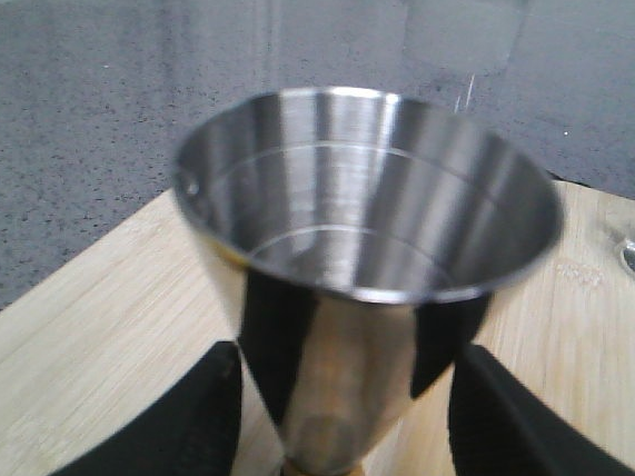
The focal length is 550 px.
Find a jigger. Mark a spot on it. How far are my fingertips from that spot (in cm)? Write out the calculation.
Where the fingertips would meet: at (349, 380), depth ≈ 11.6 cm
Jigger: at (370, 214), depth ≈ 9.5 cm
Forward = object depth - fingertip depth = 9.5 - 11.6 = -2.1 cm
Right of the fingertips ≈ 0.4 cm
Down from the fingertips ≈ -3.5 cm
Distance = sqrt(forward^2 + right^2 + down^2) = sqrt((-2.1)^2 + 0.4^2 + (-3.5)^2) = 4.1 cm
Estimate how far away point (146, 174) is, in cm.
29.8
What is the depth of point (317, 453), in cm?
8.9
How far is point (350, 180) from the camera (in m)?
0.09
